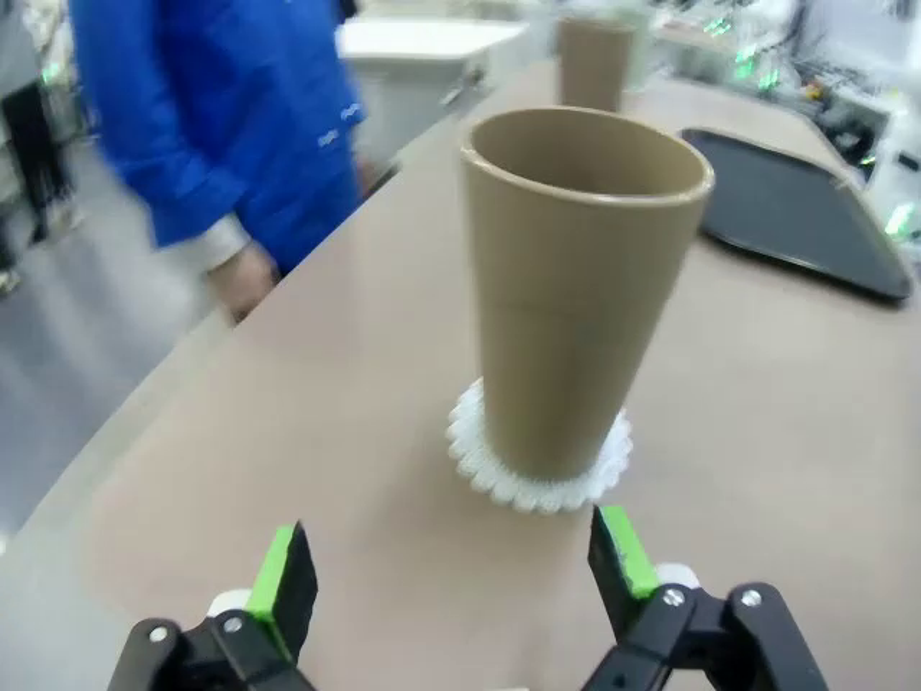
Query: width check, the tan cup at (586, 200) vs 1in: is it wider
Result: yes
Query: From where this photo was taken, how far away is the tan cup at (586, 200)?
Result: 0.133m
